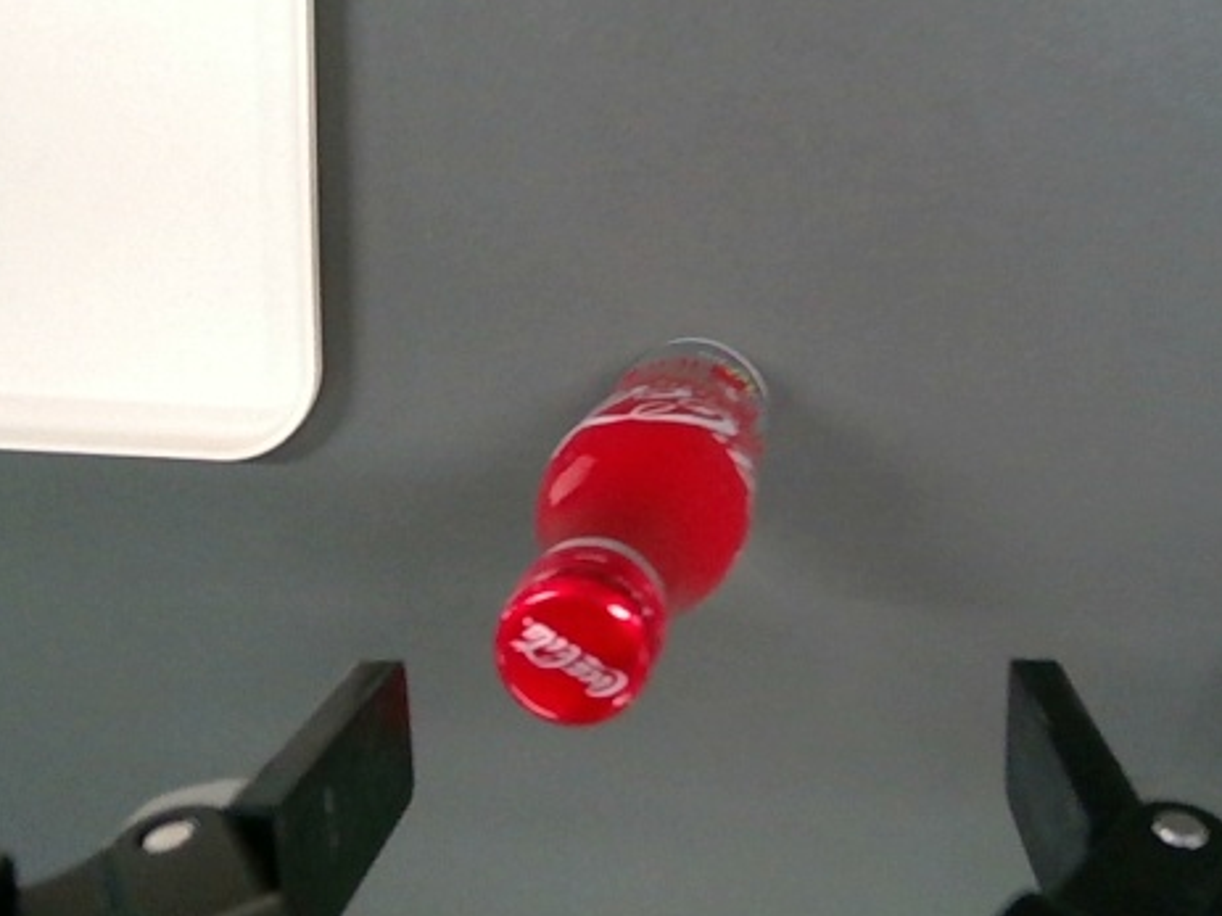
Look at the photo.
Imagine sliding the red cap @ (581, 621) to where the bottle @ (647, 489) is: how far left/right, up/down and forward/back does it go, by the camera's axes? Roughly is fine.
right: 1 centimeter, up: 2 centimeters and forward: 5 centimeters

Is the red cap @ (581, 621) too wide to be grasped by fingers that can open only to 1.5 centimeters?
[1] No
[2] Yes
2

